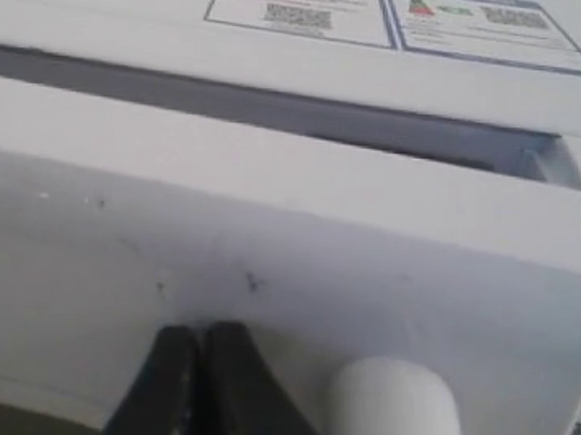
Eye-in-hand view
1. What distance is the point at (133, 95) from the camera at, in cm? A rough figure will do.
16 cm.
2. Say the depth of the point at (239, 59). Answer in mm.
164 mm.
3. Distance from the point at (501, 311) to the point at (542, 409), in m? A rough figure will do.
0.02 m.
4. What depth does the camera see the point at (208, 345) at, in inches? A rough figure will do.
4 in.
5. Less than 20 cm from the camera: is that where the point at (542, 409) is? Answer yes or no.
Yes.
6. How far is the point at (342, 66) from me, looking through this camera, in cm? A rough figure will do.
17 cm.
